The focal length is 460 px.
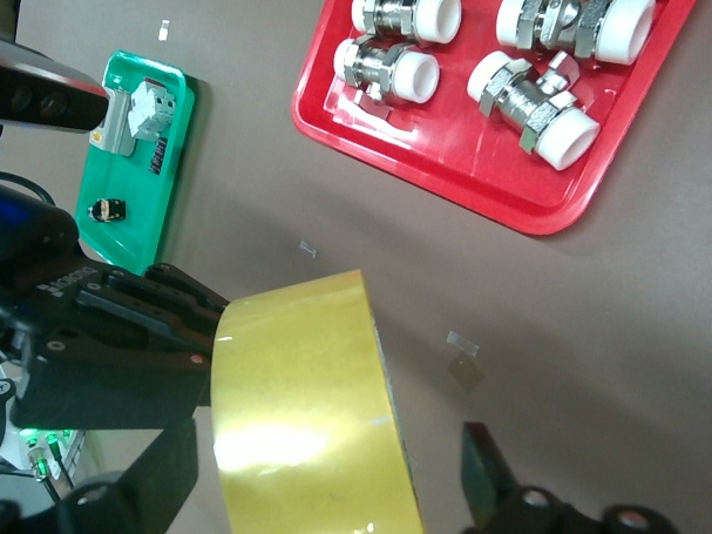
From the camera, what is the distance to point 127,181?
0.767 meters

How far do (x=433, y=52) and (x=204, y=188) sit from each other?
37.5cm

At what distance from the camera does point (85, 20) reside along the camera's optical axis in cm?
89.9

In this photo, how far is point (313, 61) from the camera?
48.8 centimetres

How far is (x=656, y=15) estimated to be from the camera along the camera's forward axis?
303mm

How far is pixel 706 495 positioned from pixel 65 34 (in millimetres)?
1253

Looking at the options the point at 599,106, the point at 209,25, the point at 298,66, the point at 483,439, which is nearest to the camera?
the point at 483,439

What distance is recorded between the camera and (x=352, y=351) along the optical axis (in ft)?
0.462

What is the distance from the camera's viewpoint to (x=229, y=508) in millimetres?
134

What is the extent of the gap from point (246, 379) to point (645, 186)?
31.5 centimetres

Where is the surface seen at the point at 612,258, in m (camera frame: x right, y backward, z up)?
(0.192, -0.333, 0.006)

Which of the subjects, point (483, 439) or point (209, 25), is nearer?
point (483, 439)

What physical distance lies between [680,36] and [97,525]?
41.3 centimetres

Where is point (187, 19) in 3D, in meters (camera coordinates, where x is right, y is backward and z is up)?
(-0.254, -0.683, 0.373)

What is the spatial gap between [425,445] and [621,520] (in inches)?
13.88

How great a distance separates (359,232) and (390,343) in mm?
118

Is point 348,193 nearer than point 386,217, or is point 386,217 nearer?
point 386,217

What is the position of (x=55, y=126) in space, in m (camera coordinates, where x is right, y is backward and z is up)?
(-0.149, -0.225, 0.070)

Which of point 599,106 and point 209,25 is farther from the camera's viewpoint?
point 209,25

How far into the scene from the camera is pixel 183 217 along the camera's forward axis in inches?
26.65

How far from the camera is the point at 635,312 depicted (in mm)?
324

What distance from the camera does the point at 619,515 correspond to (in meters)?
0.096

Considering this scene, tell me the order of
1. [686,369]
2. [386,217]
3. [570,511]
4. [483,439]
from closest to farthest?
[570,511] → [483,439] → [686,369] → [386,217]
